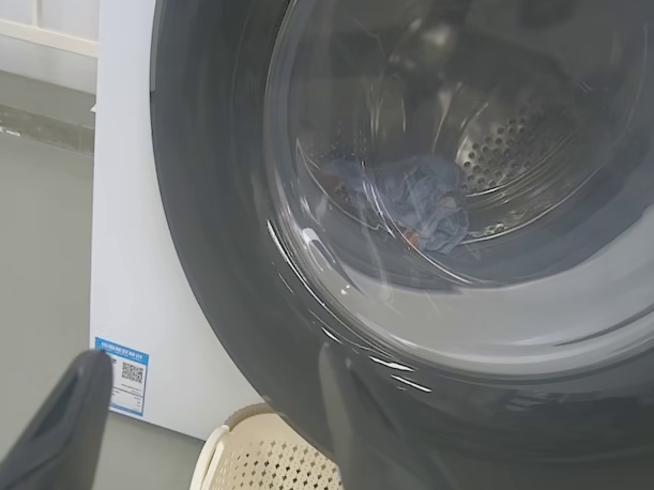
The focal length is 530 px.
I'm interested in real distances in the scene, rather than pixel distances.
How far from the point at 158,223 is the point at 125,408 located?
27.1 centimetres

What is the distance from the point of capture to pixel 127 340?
54.6 centimetres

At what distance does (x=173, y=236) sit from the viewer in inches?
17.47

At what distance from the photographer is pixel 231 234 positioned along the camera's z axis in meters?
0.43

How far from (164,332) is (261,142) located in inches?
9.33

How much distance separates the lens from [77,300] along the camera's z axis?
2.508 ft

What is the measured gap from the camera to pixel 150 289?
1.667 feet

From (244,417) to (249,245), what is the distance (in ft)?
0.62

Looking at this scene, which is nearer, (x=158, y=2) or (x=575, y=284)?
(x=158, y=2)

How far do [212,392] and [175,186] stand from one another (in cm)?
26.0

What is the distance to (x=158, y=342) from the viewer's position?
0.54m

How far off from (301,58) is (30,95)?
1.03 m

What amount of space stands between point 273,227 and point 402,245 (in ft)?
0.45

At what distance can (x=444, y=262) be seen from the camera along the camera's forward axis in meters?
0.51

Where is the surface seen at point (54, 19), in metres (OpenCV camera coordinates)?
(-0.602, -0.506, 1.090)

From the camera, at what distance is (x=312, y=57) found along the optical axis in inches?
16.26

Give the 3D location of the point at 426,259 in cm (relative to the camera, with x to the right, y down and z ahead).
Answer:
(8.9, 1.4, 51.0)

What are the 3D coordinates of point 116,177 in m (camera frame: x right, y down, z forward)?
(-0.190, -0.062, 0.454)

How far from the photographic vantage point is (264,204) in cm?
43.6

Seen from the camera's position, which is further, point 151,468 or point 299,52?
point 151,468

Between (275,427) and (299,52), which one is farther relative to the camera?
(275,427)
